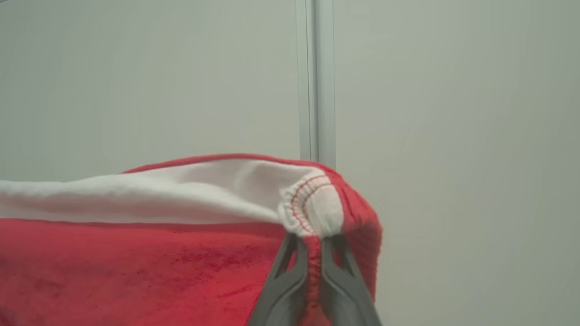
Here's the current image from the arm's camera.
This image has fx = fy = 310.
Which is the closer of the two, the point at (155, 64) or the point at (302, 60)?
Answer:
The point at (302, 60).
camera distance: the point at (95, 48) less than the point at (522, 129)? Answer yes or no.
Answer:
No.
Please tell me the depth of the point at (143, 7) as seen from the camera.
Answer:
Roughly 69.8 cm.
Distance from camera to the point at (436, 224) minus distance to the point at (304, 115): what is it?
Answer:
Roughly -10.2 cm.
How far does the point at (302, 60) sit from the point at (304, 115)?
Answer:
Roughly 9.6 cm.
